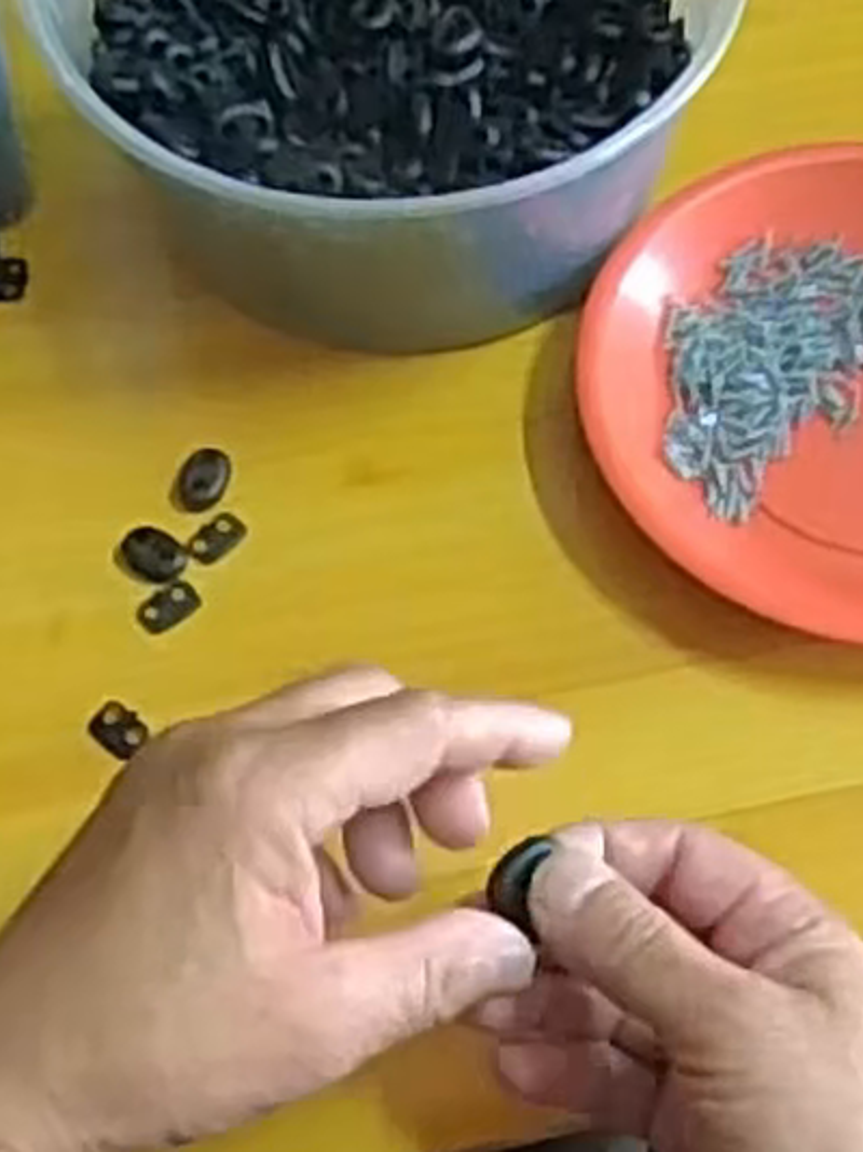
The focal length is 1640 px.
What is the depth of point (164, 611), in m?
0.504
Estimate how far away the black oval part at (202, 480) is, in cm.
52.4
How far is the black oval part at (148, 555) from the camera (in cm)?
51.2
